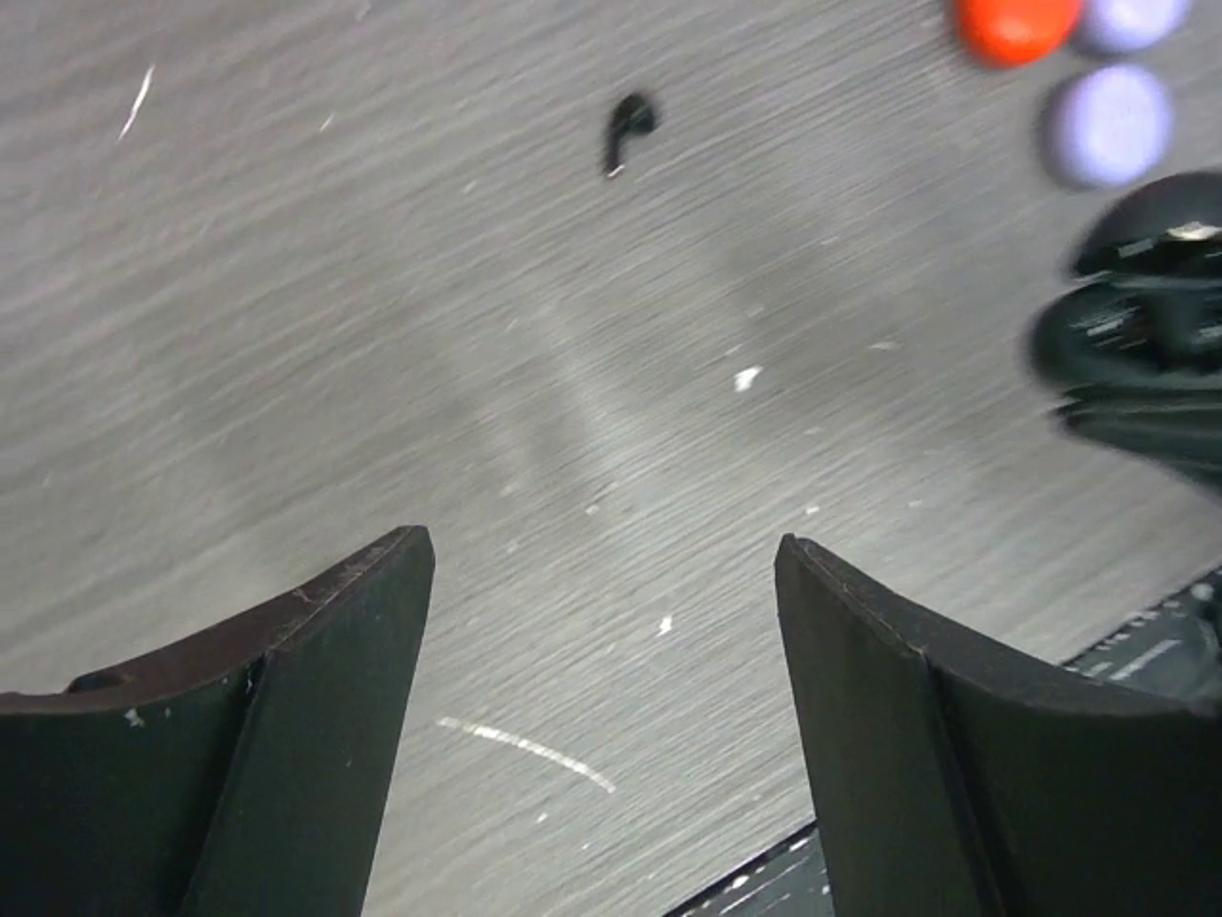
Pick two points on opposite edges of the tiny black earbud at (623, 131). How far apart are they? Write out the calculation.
Real span ≈ 2.6 cm
Edges: (605, 155), (649, 100)
Span in pixels = √((649 - 605)² + (155 - 100)²) = 70 px
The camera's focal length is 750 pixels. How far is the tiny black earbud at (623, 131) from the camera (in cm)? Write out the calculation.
Distance = focal length · real span / span in pixels = 750 · 2.6 / 70 = 27.9 cm
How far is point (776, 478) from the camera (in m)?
0.31
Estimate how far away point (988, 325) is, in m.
0.33
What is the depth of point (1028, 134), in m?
0.33
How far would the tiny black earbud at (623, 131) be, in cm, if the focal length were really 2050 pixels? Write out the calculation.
Distance = focal length · real span / span in pixels = 2050 · 2.6 / 70 = 76.1 cm
